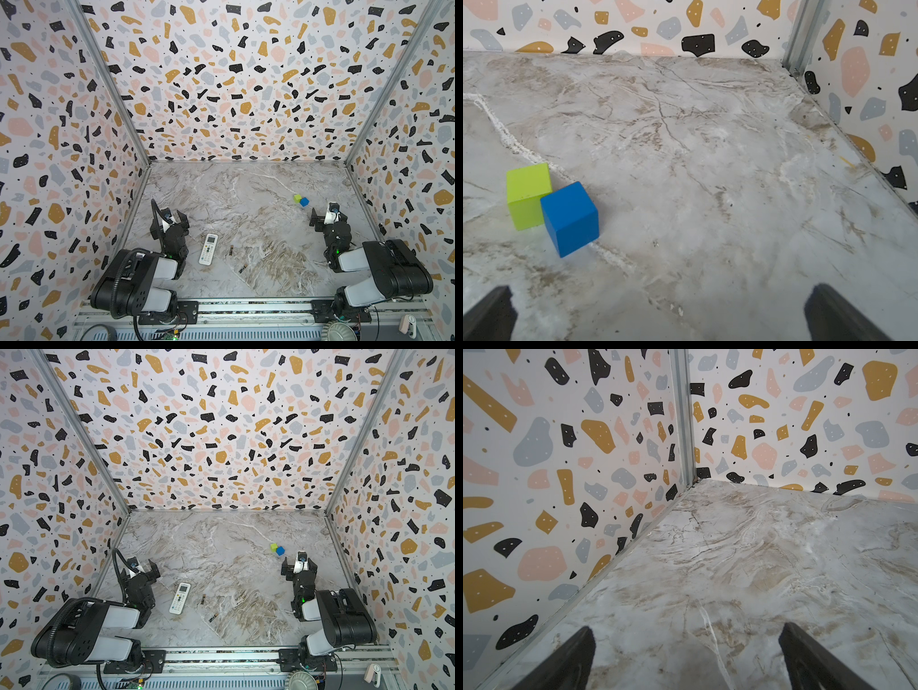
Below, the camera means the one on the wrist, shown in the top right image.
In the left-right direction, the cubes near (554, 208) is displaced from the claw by 6.9 centimetres to the left.
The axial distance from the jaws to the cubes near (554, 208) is 9.8 centimetres.
